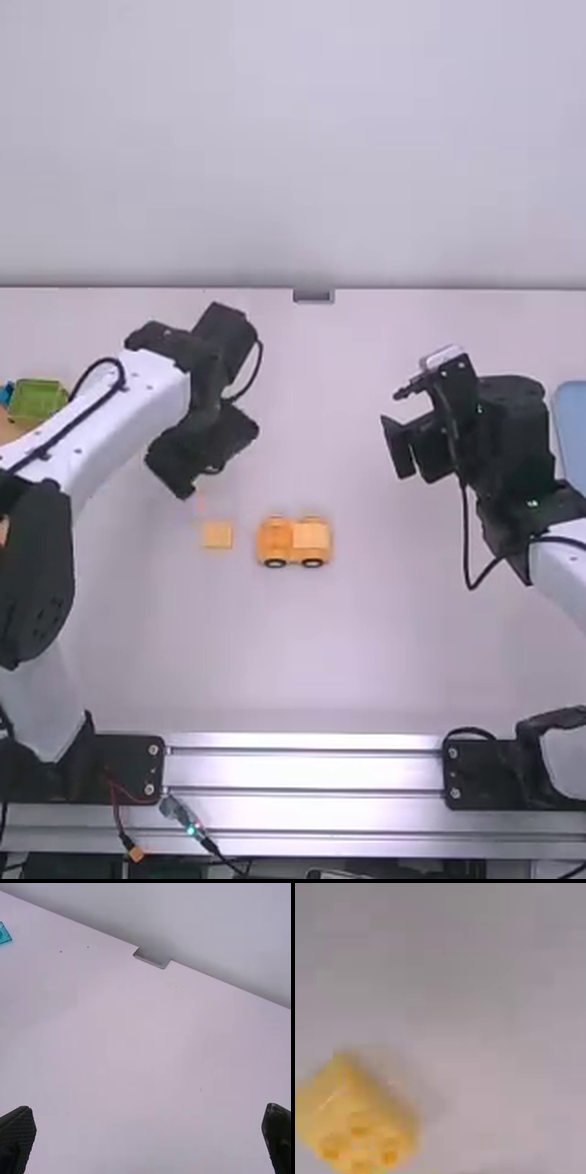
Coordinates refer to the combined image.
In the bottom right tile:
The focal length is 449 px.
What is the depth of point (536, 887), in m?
0.149
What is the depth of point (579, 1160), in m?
0.193
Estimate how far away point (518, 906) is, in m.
0.152
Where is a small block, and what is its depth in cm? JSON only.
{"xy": [355, 1122], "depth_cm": 16.6}
